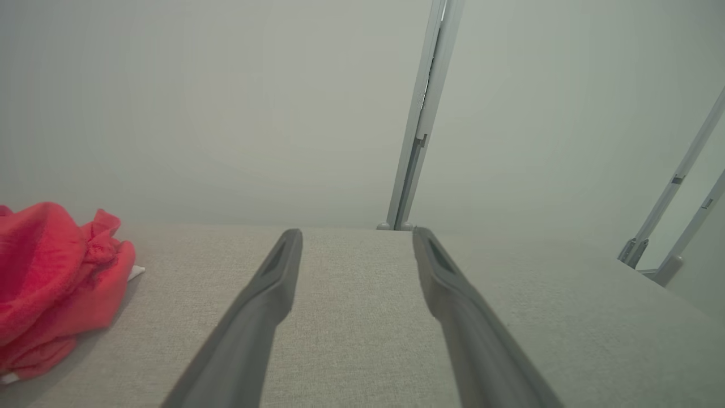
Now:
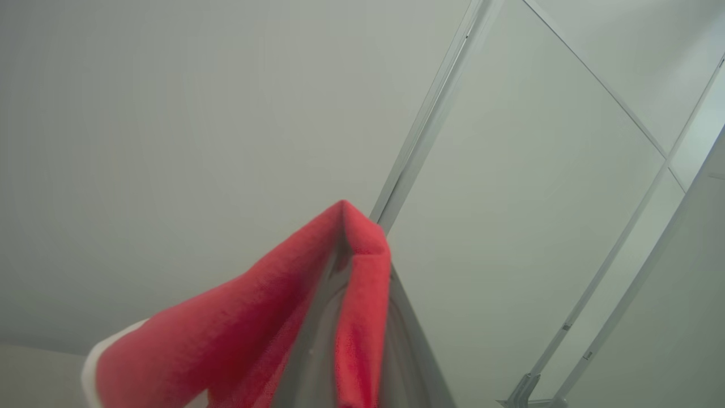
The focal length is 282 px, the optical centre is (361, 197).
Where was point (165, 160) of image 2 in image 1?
[229, 83]
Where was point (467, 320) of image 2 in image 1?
[550, 187]
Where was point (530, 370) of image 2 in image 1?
[635, 236]
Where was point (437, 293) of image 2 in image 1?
[510, 162]
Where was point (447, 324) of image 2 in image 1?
[528, 194]
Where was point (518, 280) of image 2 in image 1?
[604, 133]
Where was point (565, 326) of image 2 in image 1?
[676, 179]
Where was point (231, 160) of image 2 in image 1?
[279, 68]
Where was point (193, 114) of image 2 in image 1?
[237, 34]
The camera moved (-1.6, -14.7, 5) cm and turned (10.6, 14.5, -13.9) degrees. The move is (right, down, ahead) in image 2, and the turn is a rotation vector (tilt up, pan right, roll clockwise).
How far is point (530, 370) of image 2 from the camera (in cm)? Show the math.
Match in image 1: (635, 236)
Lens distortion: too large to triangulate
Depth ≈ 110.1 cm
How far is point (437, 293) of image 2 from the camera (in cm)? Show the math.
Match in image 1: (510, 162)
Lens distortion: small
With the camera's turn undone = (510, 162) rotated by (-10.6, -14.5, 13.9) degrees = (426, 240)
Shift in y = 240 - 293 = -53 px
Pixels from centre = 240 - 197 = 43 px
Depth = (focal length × move down - pixels from centre × move ahead) / shift = (282 × (-14.7) - 43 × 5) / (-53) = (-4145.4 - 215) / (-53) = -4360.4 / (-53) = 82.3 cm
